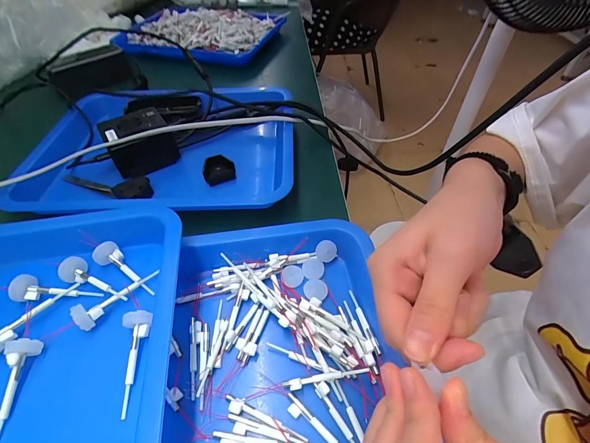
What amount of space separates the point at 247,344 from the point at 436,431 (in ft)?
0.528

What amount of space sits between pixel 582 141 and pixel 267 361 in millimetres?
311

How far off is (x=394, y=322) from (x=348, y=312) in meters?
0.110

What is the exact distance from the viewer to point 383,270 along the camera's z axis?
0.176m

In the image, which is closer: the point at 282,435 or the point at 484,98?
the point at 282,435

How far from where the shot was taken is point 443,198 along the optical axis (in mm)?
189

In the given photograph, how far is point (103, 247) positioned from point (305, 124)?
0.285 m

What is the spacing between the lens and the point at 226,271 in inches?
12.00

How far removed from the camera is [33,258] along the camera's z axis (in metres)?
0.281

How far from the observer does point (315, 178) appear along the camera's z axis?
47.2 cm

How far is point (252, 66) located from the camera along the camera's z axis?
66.1 cm

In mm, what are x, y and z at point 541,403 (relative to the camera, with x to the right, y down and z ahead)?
(241, 178, 312)

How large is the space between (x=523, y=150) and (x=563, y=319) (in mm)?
155

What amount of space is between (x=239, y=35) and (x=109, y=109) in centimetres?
29.2

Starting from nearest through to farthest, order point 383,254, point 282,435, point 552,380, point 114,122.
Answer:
1. point 383,254
2. point 282,435
3. point 552,380
4. point 114,122

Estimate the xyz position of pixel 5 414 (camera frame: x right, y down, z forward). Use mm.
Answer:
(-183, 121, 200)

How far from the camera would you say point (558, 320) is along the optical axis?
271 millimetres

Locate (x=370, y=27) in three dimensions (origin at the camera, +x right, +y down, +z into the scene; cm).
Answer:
(41.1, -104.8, 172.4)

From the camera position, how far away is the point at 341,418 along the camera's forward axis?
222mm

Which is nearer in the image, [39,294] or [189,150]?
[39,294]

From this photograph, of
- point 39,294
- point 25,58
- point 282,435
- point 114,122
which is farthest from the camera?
point 25,58

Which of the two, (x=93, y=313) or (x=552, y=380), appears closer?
(x=93, y=313)

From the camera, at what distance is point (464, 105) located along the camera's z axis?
745 millimetres
